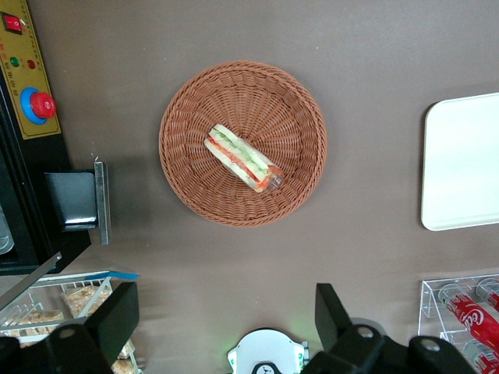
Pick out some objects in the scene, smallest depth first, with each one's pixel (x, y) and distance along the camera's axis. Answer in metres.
wrapped sandwich: [250, 165], 0.481 m
round wicker basket: [263, 104], 0.542 m
red soda bottle: [481, 325], 0.580 m
white tray: [461, 176], 0.595 m
packaged bread: [76, 299], 0.665 m
packaged bread: [33, 317], 0.674 m
white wire basket: [47, 293], 0.699 m

